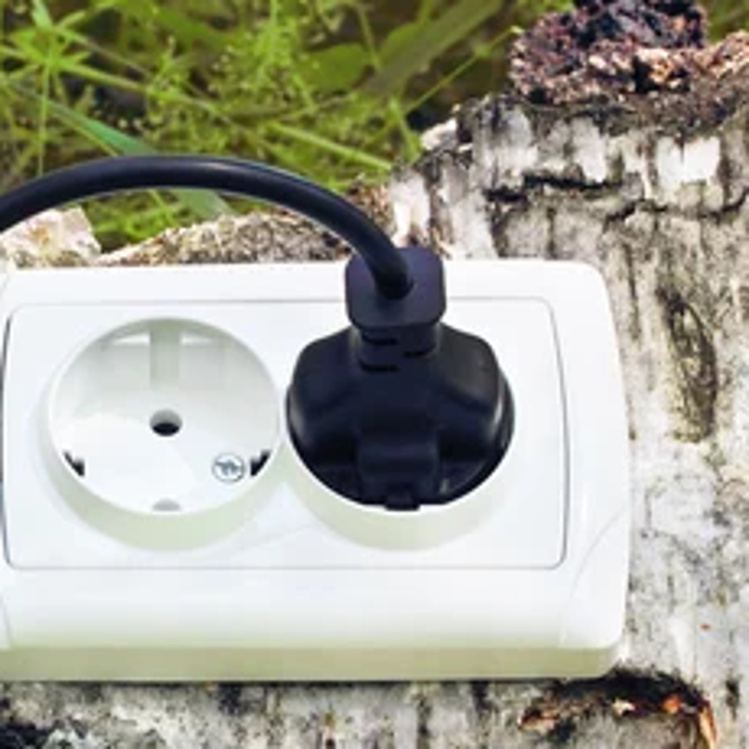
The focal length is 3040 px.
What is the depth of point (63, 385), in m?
0.570
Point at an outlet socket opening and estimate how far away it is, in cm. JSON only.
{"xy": [164, 418], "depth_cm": 57.8}
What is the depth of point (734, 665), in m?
0.559
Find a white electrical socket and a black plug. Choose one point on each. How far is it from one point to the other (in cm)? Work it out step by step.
White electrical socket: pixel (223, 503), depth ≈ 54.9 cm
Black plug: pixel (398, 395), depth ≈ 53.9 cm
Difference across the image ≈ 3.6 cm
Depth difference = 54.9 - 53.9 = 1.0 cm
Distance = √(difference across the image² + depth difference²) = √(3.6² + 1.0²) = 3.7 cm
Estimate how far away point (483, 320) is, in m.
0.567
